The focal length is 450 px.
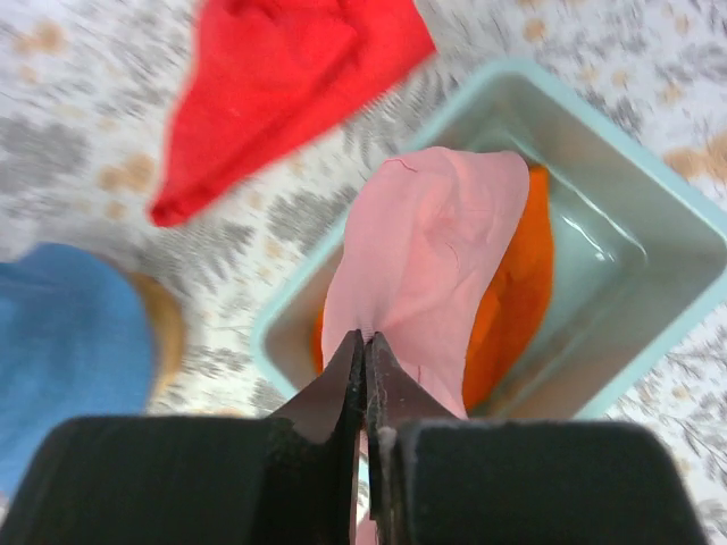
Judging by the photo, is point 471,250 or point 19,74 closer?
point 471,250

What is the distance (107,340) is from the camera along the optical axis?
1.249ft

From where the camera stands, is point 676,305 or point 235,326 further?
point 235,326

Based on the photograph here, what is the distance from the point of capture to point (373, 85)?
1.478ft

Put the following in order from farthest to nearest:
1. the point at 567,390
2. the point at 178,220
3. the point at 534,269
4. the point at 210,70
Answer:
the point at 178,220 → the point at 210,70 → the point at 534,269 → the point at 567,390

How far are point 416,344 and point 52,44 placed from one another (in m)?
0.64

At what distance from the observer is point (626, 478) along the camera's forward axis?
1.21 inches

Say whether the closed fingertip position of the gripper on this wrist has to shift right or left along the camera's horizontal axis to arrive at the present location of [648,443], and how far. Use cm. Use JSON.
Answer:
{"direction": "right", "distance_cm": 2.2}

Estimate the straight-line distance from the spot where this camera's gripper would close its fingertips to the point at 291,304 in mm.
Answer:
195

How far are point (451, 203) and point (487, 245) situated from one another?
0.090ft

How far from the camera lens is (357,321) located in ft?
0.49

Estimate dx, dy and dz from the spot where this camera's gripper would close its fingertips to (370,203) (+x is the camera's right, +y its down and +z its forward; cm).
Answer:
(0.2, -4.7, 2.4)

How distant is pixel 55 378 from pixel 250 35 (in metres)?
0.35

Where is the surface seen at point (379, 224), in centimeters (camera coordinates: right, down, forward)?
(0.5, -2.0, 16.6)

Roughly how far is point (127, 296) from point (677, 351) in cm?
51.2

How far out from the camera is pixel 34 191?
0.55 meters

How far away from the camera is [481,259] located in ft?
0.61

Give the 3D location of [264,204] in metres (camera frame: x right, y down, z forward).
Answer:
(-0.114, -0.080, 0.489)

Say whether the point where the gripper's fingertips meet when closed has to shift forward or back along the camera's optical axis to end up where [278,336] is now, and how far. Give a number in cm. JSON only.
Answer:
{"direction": "forward", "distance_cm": 19.8}

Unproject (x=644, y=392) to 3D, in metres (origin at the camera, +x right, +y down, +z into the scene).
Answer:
(0.258, 0.107, 0.410)

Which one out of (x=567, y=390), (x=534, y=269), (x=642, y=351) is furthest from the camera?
(x=534, y=269)

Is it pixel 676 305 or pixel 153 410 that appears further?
pixel 153 410

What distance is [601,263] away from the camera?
0.41 metres

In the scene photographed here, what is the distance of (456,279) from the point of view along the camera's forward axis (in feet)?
0.57

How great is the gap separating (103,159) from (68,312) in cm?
24.6

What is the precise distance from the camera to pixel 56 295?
36.7 centimetres

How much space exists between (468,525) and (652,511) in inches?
0.49
